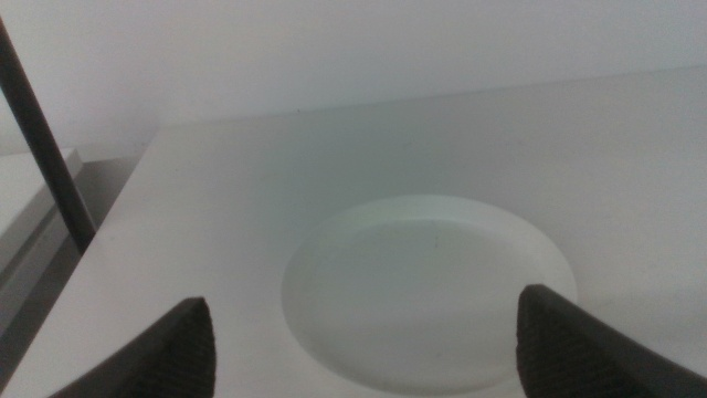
**Question:** Fingertips to the white bowl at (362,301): how far?
**Answer:** approx. 220 mm

